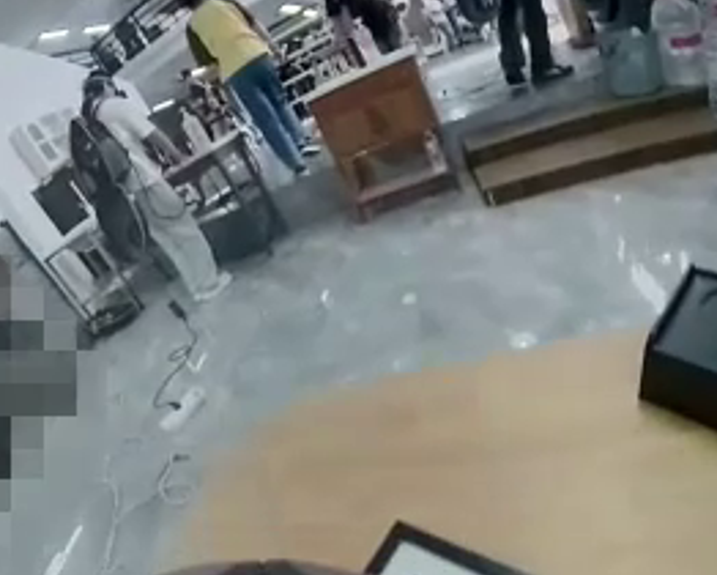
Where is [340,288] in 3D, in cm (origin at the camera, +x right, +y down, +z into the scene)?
(-7.9, 0.5, 190.1)

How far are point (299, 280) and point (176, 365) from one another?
0.784 m

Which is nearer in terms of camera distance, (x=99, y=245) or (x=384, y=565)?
(x=384, y=565)

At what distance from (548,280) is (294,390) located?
949 millimetres

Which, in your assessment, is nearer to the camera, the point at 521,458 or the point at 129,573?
the point at 521,458

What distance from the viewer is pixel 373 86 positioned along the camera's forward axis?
204.1 cm

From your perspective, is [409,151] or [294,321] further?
[409,151]

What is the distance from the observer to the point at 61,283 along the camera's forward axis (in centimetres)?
305.8

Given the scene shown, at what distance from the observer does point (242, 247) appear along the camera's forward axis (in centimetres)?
285.7

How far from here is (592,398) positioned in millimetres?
421

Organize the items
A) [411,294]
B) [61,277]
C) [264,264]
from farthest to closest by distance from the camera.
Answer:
[61,277] → [264,264] → [411,294]

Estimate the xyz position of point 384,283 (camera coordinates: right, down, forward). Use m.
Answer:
(0.112, -0.018, 1.790)

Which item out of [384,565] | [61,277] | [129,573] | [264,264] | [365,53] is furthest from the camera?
[61,277]

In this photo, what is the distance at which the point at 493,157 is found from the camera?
7.213 feet

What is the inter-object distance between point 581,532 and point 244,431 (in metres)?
1.202

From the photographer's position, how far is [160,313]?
2.622m

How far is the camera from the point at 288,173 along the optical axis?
9.622ft

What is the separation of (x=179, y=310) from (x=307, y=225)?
3.475ft

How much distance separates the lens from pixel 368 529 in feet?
1.232

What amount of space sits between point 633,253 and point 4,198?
4241mm

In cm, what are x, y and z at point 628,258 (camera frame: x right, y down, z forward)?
(90.9, -11.6, 134.4)

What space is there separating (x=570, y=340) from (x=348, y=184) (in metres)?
2.099

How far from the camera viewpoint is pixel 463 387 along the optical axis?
502mm
